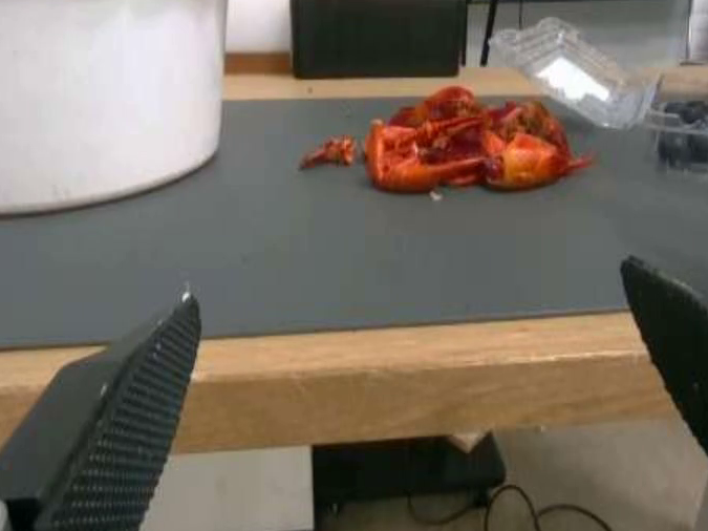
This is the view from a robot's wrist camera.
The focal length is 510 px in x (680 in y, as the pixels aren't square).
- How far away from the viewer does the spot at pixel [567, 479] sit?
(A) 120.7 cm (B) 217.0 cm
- A
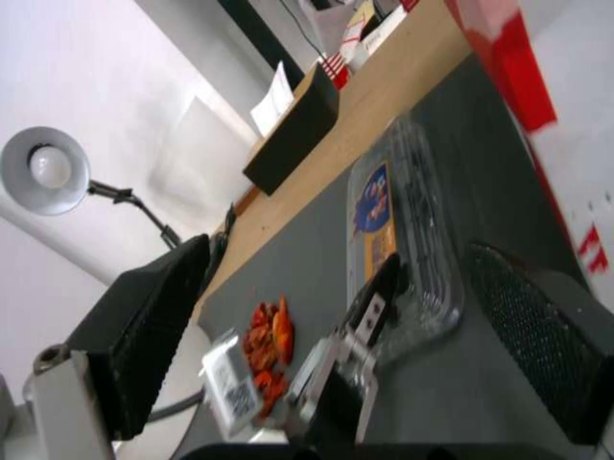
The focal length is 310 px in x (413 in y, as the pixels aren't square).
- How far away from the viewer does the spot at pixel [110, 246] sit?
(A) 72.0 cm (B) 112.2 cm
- B
